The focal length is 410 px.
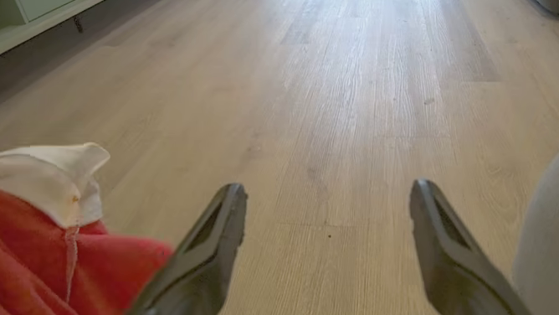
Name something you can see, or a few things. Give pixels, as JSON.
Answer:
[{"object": "held clothing", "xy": [16, 279]}]

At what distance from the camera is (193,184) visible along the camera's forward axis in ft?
3.016

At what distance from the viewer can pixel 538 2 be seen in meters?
1.479

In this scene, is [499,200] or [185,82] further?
[185,82]

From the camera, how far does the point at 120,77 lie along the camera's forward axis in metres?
1.429

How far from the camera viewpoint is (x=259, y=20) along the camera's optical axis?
5.750ft

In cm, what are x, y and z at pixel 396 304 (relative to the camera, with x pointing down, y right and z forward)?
(22.0, 17.5, 62.0)

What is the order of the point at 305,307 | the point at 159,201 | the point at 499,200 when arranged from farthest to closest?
the point at 159,201 → the point at 499,200 → the point at 305,307

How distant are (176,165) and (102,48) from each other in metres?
0.957

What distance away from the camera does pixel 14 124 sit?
1248 mm

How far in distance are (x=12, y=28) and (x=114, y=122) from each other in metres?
0.543

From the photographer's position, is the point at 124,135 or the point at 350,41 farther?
the point at 350,41

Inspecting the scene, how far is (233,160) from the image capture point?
97.2 centimetres

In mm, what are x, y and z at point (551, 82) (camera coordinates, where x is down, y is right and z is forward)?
(-205, 752, 1054)

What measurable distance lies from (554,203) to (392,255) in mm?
343

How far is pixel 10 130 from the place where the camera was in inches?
48.25

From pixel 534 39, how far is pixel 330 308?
3.933ft

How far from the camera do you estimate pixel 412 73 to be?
1.204m
